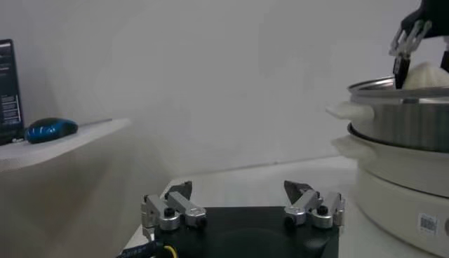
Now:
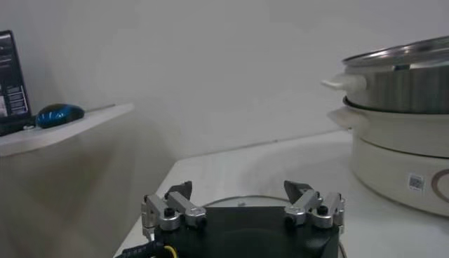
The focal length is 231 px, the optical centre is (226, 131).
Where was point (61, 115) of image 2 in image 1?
[52, 130]
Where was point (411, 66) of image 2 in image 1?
[420, 101]
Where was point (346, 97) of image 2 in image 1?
[351, 125]
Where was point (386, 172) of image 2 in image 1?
[394, 209]
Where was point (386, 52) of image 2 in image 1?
[393, 81]
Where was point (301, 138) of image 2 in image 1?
[301, 162]
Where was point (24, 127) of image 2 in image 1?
[14, 139]
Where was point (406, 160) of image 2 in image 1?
[416, 198]
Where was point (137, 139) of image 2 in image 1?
[132, 154]
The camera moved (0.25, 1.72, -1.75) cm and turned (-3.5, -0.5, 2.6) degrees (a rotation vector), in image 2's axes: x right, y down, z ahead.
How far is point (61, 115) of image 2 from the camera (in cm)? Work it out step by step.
In image 1: (52, 130)
Lens distortion: small
With the camera's turn undone = (52, 130) rotated by (3.5, 0.5, -2.6) degrees = (55, 124)
Shift in y = 124 - 115 = 9 px, too small to triangulate
Depth ≈ 41.3 cm
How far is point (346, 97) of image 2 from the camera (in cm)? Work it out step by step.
In image 1: (351, 125)
Lens distortion: small
With the camera's turn undone = (351, 125) rotated by (3.5, 0.5, -2.6) degrees = (353, 105)
Shift in y = 105 - 97 = 8 px, too small to triangulate
Depth ≈ 41.2 cm
